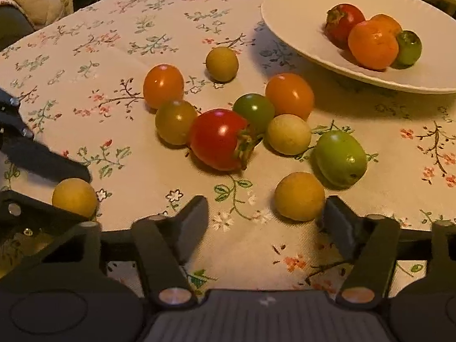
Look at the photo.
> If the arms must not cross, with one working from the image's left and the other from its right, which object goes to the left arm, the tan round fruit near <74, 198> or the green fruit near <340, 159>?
The tan round fruit
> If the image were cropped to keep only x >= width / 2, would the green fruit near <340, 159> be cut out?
No
